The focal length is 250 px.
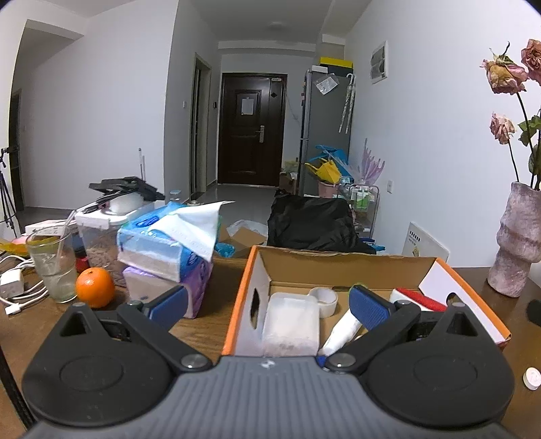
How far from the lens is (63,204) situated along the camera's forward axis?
2470 mm

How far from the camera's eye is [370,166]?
2009 mm

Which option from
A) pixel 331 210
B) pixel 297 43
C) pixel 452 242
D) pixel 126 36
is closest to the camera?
pixel 452 242

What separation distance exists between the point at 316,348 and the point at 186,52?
321.1 centimetres

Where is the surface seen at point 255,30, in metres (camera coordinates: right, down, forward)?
(-0.221, -3.063, 3.104)

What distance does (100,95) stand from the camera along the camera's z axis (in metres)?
2.059

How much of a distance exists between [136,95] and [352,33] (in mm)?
2631

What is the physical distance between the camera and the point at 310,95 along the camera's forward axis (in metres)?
2.517

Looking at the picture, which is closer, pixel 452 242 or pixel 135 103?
pixel 452 242

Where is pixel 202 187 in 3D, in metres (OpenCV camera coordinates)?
(-1.040, -0.582, 3.781)

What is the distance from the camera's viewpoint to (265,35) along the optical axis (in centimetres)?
330.2

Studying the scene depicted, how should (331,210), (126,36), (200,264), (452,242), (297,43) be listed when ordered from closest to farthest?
1. (200,264)
2. (452,242)
3. (331,210)
4. (126,36)
5. (297,43)

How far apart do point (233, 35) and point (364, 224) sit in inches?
145.45

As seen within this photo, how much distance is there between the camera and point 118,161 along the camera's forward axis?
231.8cm

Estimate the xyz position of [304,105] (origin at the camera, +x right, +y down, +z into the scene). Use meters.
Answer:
(0.390, -1.346, 2.609)

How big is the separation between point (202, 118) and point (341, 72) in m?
2.161

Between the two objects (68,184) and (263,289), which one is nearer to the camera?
(263,289)

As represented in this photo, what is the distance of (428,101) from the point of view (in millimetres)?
1079

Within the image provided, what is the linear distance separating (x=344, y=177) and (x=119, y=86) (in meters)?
2.491

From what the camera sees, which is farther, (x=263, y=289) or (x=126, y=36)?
(x=126, y=36)

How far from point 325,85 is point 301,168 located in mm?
1018

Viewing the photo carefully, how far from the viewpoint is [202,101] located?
136.50 inches

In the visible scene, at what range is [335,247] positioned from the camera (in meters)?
1.367
